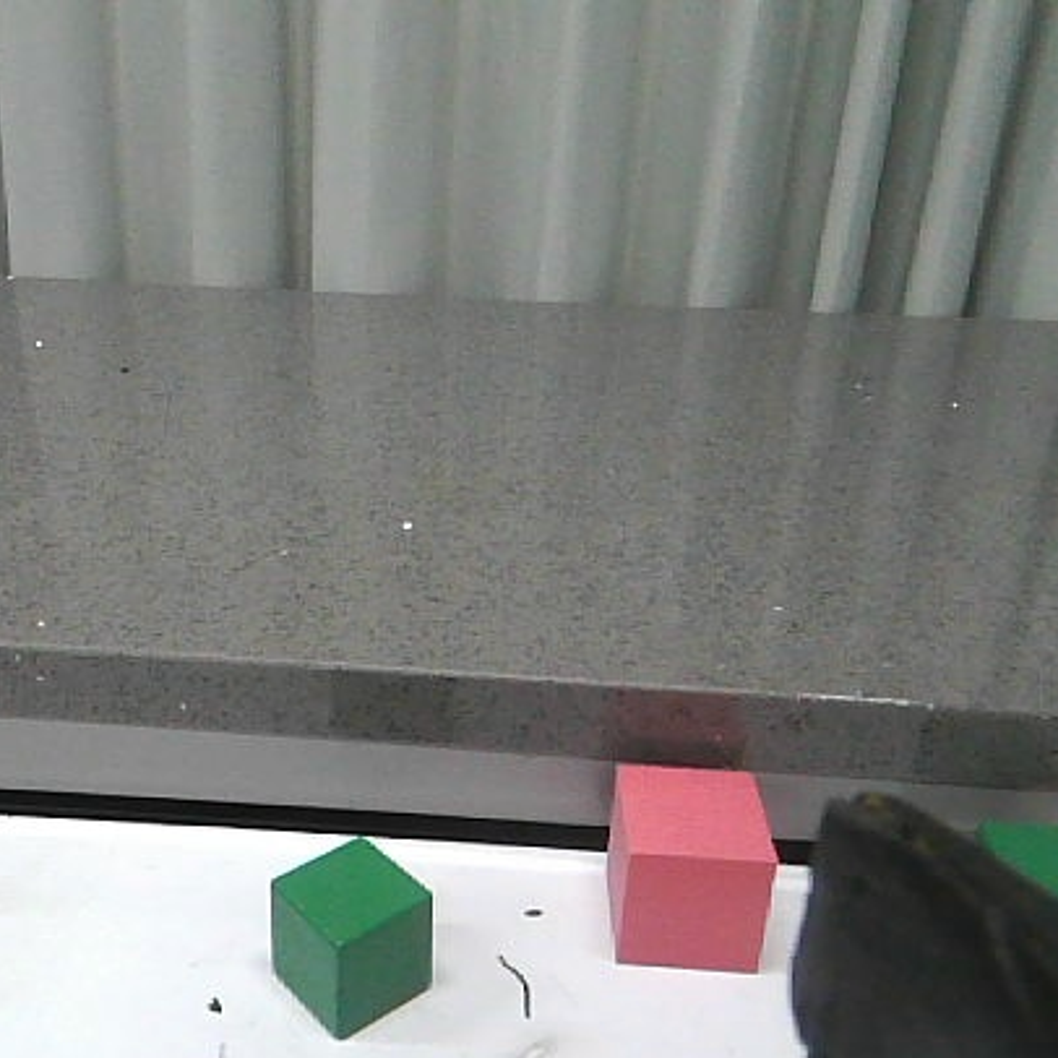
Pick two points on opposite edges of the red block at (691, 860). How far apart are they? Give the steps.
Actual span ≈ 8.2 cm
Edges: (683, 965), (698, 770)
Span in pixels = √((698 - 683)² + (965 - 770)²) = 196 px
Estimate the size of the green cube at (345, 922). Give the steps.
Actual span ≈ 6.6 cm
Edges: (311, 861), (394, 1006)
Span in pixels = √((394 - 311)² + (1006 - 861)²) = 167 px
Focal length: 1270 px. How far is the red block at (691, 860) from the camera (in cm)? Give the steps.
Distance from the camera = focal length × actual span / span in pixels = 1270 × 8.2 / 196 = 53.1 cm
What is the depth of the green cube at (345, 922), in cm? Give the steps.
Distance from the camera = focal length × actual span / span in pixels = 1270 × 6.6 / 167 = 50.2 cm
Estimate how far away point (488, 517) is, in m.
0.72
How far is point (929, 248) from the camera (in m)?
1.10
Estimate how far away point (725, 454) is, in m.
0.81
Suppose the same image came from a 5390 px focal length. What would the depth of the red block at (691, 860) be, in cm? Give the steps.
Distance from the camera = focal length × actual span / span in pixels = 5390 × 8.2 / 196 = 225.5 cm
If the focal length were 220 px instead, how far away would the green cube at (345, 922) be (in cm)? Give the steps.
Distance from the camera = focal length × actual span / span in pixels = 220 × 6.6 / 167 = 8.7 cm
